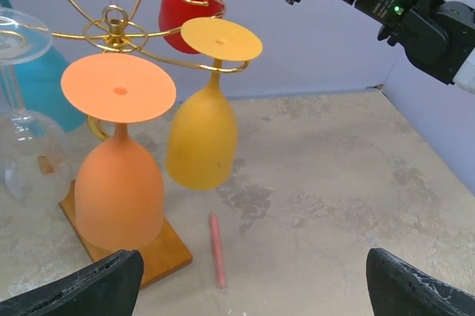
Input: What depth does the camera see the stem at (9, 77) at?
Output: The camera is 290 millimeters from the stem at (9, 77).
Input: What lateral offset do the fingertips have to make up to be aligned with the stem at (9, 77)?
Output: My estimate is 198 millimeters to the left.
